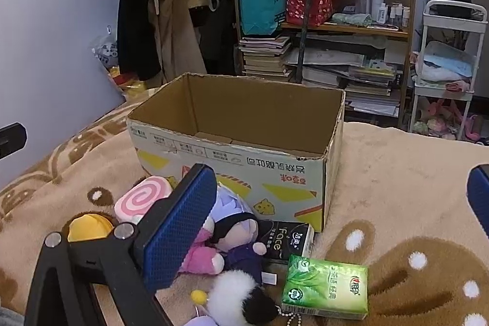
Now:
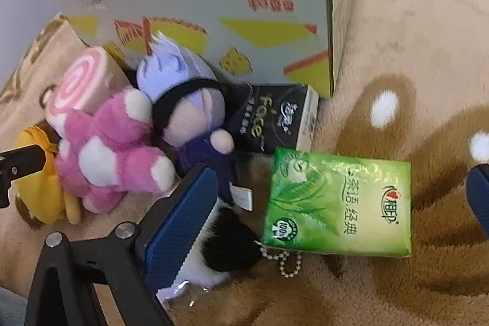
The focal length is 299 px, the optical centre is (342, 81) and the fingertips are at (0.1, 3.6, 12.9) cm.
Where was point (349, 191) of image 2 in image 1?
[332, 277]
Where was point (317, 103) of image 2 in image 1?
[313, 235]
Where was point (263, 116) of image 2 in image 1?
[281, 239]
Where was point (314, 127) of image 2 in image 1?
[311, 248]
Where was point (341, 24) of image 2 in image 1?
[329, 190]
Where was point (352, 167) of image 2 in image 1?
[334, 266]
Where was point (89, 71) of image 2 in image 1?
[157, 192]
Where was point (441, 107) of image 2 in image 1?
[392, 238]
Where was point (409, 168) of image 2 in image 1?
[366, 269]
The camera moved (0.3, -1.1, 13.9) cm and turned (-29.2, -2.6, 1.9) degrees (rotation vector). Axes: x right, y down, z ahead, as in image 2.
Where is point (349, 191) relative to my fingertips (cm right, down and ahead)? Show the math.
Same point in image 1: (332, 277)
Lens distortion: too large to triangulate
Depth: about 14.0 cm
Right of the camera: about 0.4 cm
Down from the camera: about 5.4 cm
Offset = (right, down, depth) - fingertips = (0.4, 5.4, 14.0) - (0.1, 3.6, 12.9) = (0.3, 1.8, 1.1) cm
If I closed now, would that point be between the fingertips? no
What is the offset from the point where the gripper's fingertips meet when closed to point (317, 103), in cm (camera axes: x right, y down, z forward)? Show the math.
Same point in image 1: (313, 235)
Lens distortion: too large to triangulate
Depth: about 19.4 cm
Right of the camera = (x - centre x) * depth / focal length = (317 - 342) * 19.4 / 299 = -1.6 cm
Down from the camera = (y - centre y) * depth / focal length = (103 - 81) * 19.4 / 299 = 1.4 cm
Offset = (right, down, depth) - fingertips = (-1.6, 1.4, 19.4) - (0.1, 3.6, 12.9) = (-1.7, -2.2, 6.5) cm
If I closed now, would that point be between the fingertips? no
